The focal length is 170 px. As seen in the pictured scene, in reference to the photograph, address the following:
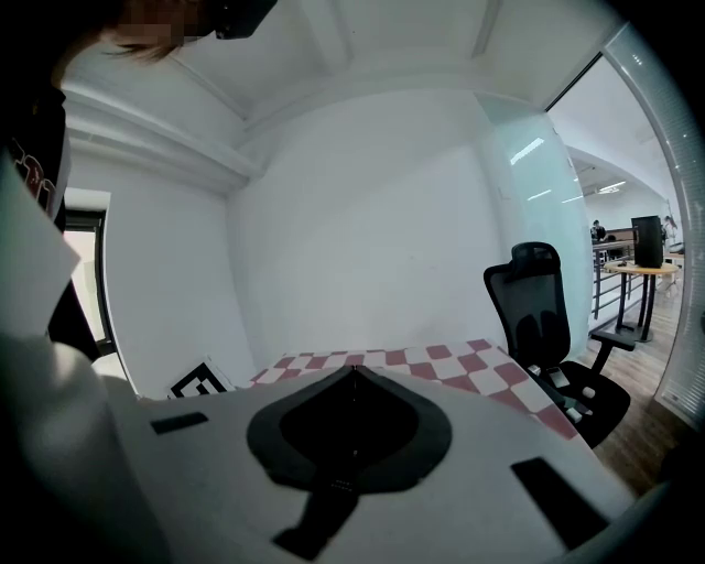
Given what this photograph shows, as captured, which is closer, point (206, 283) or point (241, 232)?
point (206, 283)

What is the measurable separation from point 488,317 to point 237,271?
80.54 inches

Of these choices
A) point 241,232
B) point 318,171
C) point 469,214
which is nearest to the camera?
point 469,214

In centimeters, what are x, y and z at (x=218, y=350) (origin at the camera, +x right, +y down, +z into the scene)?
(-111.3, 57.1, 110.0)

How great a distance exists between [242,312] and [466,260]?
6.059ft

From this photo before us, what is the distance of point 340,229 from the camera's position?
109.7 centimetres

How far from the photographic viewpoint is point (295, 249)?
1.18m

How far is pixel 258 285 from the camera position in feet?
4.21

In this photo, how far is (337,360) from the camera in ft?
1.78

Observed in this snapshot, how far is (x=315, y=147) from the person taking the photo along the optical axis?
1.06 meters

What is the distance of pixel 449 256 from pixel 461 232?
0.17 metres

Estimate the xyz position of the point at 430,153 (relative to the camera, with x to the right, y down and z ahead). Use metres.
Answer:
(0.526, -0.879, 0.916)

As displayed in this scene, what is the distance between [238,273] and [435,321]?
1.64m

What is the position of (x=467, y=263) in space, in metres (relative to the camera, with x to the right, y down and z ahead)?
(0.744, -0.118, 0.960)

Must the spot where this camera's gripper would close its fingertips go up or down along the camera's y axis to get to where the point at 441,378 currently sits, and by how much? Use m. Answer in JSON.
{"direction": "down", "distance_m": 0.191}

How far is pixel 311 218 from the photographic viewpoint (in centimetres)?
112.9

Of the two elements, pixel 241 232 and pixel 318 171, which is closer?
pixel 318 171

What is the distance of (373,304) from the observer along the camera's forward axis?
110.9cm

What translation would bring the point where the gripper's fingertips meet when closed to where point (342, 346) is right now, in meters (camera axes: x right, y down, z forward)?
(-0.077, 0.427, 1.082)

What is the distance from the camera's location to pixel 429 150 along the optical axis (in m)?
0.91

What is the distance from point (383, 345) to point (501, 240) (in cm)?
109.7

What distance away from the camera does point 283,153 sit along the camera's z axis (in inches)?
44.00

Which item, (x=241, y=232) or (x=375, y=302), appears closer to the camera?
(x=375, y=302)

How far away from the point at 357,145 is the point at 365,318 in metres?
1.24

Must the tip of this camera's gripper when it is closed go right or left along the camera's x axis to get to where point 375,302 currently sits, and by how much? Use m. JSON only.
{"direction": "right", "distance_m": 0.153}

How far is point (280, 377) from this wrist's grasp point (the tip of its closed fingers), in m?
0.50

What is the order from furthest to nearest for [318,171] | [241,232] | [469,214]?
[241,232] → [318,171] → [469,214]
